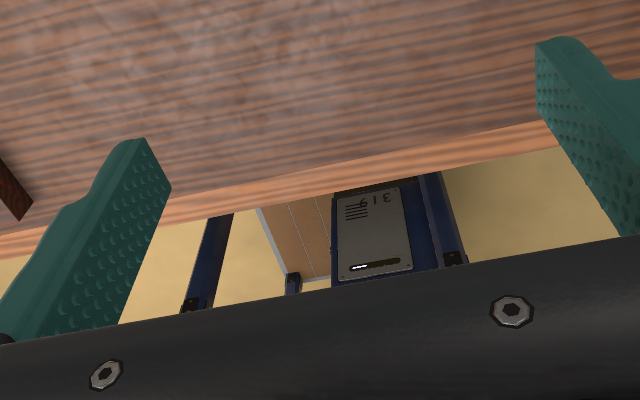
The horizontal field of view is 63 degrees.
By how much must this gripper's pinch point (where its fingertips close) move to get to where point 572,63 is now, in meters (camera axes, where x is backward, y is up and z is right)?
(0.030, 0.009, 0.054)

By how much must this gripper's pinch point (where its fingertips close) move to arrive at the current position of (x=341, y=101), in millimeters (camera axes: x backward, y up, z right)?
(-549, 109, 24)

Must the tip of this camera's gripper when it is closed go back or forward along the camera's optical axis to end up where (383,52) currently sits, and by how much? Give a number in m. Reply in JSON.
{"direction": "forward", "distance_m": 0.506}

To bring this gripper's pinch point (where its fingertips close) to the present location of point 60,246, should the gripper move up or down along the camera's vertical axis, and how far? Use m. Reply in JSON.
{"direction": "down", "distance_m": 0.033}

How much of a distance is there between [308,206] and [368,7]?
3.321 ft

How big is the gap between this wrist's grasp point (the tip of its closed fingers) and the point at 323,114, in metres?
0.57

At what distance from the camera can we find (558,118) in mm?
128

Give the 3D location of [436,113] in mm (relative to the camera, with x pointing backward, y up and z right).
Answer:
(-708, 117, 158)

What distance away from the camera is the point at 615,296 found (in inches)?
2.22

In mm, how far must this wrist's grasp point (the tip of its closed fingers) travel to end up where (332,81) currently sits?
548

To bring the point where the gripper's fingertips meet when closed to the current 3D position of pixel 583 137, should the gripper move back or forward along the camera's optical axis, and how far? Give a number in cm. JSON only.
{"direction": "back", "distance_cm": 3.7}

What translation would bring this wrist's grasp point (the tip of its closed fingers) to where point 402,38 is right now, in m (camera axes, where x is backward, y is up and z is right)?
(-0.495, 0.177, 0.098)

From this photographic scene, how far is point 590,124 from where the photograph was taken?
10.8 centimetres

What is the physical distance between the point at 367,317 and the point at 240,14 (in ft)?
2.05

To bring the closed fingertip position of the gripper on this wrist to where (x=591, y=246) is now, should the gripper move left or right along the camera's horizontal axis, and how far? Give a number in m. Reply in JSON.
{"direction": "right", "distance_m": 0.028}

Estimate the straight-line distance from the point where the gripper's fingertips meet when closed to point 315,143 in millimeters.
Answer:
592

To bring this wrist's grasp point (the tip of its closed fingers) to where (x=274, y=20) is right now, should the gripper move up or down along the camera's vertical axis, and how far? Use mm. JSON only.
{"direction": "up", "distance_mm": 196}

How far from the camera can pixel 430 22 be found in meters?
0.63

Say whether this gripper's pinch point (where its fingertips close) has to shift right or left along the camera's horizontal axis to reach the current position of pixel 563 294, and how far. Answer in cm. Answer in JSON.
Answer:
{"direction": "right", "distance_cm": 2.3}

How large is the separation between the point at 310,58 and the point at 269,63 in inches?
2.09
